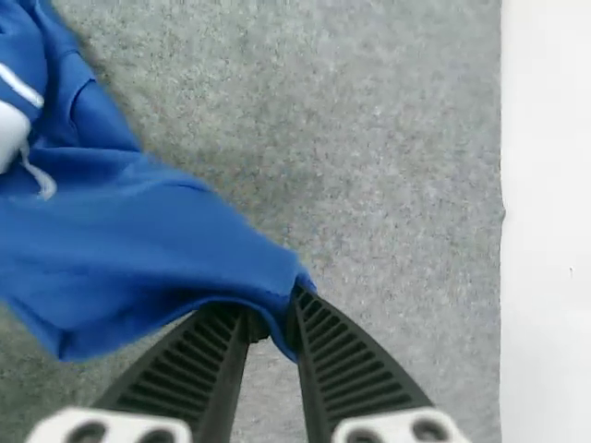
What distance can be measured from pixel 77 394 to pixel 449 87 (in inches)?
16.79

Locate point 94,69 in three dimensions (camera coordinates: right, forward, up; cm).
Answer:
(-13.3, 26.4, 9.6)

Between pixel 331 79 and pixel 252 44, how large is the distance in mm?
76

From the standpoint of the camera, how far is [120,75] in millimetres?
272

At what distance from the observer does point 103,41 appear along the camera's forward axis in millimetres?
268

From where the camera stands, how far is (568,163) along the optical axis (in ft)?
1.395

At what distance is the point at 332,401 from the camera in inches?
3.36

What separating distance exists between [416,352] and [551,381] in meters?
0.147

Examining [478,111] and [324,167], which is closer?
[324,167]

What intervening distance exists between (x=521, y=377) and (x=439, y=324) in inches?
4.64

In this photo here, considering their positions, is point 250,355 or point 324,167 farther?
point 324,167

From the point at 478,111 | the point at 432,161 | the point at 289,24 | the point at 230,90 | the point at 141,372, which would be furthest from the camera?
the point at 478,111

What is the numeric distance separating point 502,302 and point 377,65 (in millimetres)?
289

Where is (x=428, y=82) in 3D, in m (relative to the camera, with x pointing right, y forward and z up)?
(0.126, 0.427, 0.143)

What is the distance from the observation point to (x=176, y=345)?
9.8 centimetres

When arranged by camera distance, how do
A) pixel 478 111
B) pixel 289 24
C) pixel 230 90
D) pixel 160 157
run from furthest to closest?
1. pixel 478 111
2. pixel 289 24
3. pixel 230 90
4. pixel 160 157

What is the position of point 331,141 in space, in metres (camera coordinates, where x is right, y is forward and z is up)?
(0.023, 0.357, 0.069)

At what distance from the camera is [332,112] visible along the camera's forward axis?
1.183 feet

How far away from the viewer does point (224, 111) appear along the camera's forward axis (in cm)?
30.8

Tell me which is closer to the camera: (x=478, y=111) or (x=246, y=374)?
(x=246, y=374)

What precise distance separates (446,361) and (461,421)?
0.064 meters

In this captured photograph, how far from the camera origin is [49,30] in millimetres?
234

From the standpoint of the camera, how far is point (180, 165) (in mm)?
288
